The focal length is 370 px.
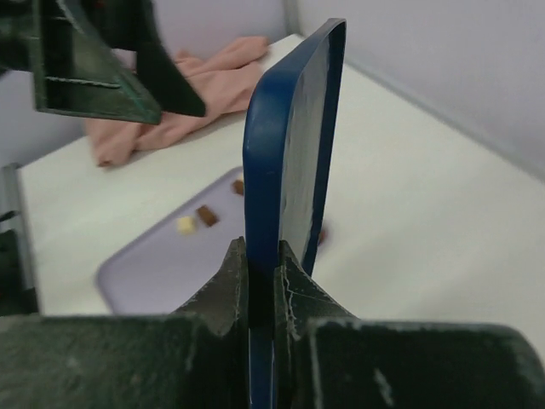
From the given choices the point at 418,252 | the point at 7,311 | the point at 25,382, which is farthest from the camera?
the point at 7,311

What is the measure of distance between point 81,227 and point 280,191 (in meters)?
0.61

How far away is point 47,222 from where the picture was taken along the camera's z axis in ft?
2.11

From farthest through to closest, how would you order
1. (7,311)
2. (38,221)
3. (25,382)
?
(38,221), (7,311), (25,382)

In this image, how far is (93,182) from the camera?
68.8 cm

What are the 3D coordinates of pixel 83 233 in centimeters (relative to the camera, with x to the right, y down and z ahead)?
(-31.9, 4.8, 61.3)

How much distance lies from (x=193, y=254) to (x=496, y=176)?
0.46m

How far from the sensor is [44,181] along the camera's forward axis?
717mm

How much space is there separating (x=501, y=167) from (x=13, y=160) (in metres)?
0.93

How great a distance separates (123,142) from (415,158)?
1.681ft

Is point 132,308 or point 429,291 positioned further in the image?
point 132,308

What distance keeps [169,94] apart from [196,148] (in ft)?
1.17

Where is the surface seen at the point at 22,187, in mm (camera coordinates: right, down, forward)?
(-495, -33, 718)

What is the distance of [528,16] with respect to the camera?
45.3 cm

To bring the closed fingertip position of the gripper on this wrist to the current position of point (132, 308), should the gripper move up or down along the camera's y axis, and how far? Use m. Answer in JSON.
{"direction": "down", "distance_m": 0.127}

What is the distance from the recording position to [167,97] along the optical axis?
0.35 metres

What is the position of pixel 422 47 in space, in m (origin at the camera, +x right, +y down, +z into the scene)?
(0.251, -0.263, 0.615)

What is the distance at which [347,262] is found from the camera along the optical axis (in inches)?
19.51

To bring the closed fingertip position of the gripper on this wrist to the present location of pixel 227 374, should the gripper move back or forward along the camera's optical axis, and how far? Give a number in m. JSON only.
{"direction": "back", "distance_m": 0.096}

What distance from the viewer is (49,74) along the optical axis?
248 mm

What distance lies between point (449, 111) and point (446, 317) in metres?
0.37

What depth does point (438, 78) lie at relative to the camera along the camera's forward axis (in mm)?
621

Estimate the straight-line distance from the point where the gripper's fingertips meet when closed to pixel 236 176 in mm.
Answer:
489

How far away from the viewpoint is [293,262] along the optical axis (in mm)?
114

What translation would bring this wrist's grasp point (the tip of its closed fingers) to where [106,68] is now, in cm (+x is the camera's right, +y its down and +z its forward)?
(-11.1, -11.1, 10.3)

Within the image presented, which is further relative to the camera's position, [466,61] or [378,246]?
[466,61]

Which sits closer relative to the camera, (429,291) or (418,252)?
(429,291)
